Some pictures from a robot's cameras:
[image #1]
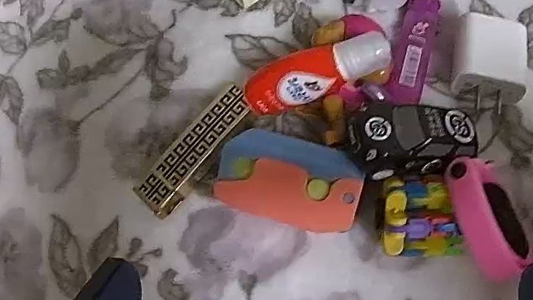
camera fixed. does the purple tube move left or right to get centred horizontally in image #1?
Left.
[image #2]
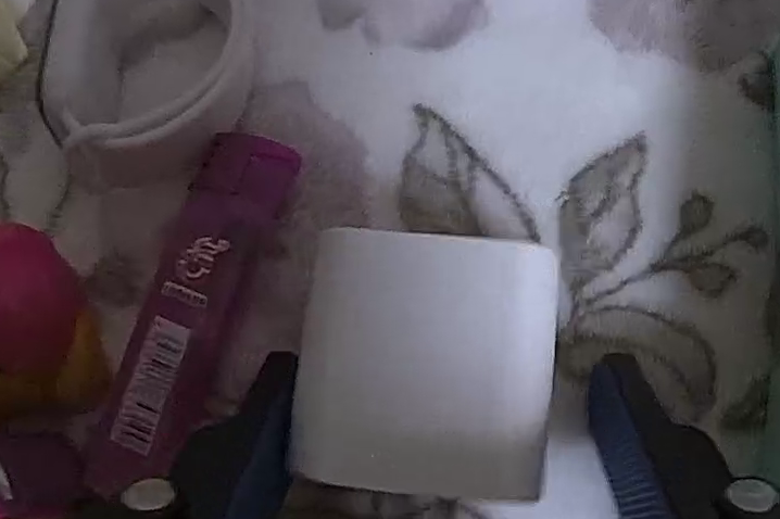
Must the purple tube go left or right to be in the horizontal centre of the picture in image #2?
Right.
